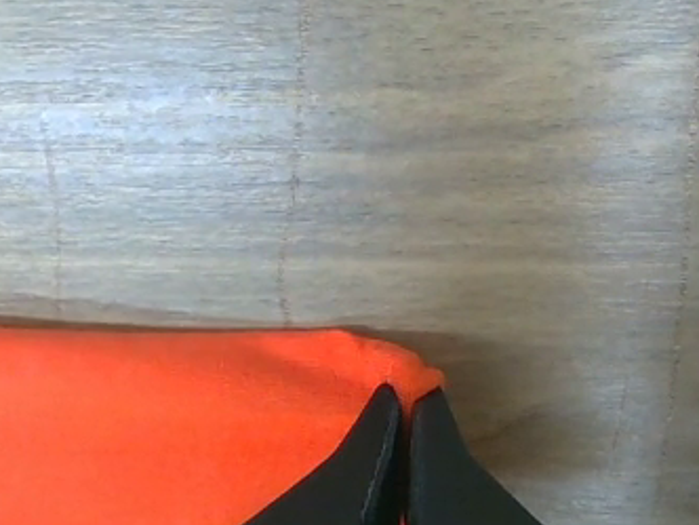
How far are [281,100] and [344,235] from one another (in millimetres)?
27

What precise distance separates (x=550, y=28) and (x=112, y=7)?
7.9 centimetres

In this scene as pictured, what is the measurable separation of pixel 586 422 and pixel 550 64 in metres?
0.066

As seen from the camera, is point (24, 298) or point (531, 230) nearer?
point (531, 230)

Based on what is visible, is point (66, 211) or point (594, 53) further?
point (66, 211)

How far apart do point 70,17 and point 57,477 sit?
0.291 feet

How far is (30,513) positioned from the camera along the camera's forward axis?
0.174 meters

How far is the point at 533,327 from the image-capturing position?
151 mm

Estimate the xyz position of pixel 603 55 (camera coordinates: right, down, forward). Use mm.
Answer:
(44, -36, 141)

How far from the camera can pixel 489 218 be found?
14.9cm

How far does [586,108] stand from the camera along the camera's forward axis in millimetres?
143

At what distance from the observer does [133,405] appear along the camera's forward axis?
6.48 inches

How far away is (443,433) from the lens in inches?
4.58

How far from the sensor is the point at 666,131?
14.1cm

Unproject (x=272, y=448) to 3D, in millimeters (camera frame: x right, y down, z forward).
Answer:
(-14, 35, 160)

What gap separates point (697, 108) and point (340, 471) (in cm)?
8.8

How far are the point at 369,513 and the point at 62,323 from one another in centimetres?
10.1

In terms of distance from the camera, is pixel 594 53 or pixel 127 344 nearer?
pixel 594 53

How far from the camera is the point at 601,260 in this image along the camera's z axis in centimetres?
14.7

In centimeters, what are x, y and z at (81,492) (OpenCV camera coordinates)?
(-5.3, 4.6, 17.1)

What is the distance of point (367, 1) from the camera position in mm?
148
